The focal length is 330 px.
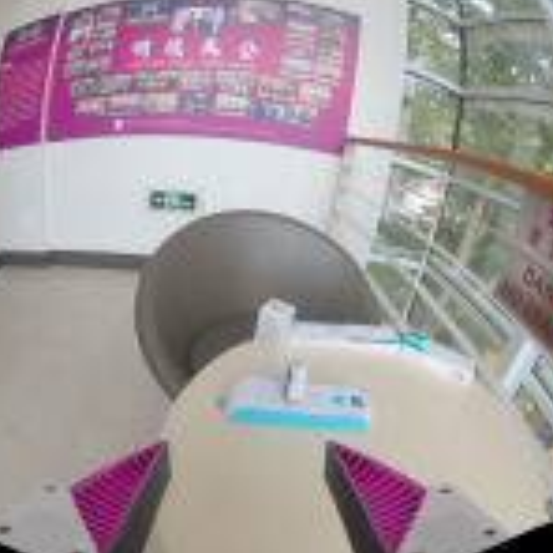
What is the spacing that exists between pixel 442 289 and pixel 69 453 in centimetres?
269.1

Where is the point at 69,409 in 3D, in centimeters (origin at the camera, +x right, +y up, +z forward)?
(-90.4, -55.2, 113.0)

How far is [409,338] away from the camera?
1.941ft

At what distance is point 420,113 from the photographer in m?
2.16

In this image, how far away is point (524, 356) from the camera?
1303 mm

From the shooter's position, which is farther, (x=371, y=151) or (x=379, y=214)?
(x=379, y=214)

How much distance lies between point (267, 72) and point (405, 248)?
1.78 m

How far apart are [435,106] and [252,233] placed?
2.10m

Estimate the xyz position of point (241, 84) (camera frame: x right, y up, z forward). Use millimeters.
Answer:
(-205, 1304, 1904)

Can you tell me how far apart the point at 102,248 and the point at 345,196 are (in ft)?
6.03

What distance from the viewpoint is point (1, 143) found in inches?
67.70

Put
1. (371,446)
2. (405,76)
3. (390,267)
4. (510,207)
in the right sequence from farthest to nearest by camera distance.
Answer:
(390,267)
(405,76)
(510,207)
(371,446)

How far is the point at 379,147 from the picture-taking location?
159.7 cm

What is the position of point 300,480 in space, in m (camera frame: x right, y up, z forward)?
(0.031, -0.225, 0.314)

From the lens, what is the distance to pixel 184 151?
2063mm

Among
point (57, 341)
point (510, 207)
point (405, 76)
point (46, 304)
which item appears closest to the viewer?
point (57, 341)

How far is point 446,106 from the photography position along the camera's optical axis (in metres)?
2.12

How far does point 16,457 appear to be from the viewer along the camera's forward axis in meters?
0.83

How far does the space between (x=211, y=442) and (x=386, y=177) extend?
2320 millimetres

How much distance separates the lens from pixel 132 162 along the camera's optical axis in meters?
2.04

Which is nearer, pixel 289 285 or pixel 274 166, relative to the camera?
pixel 289 285

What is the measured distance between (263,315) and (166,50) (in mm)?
2156

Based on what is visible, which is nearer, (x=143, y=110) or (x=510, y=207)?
(x=510, y=207)
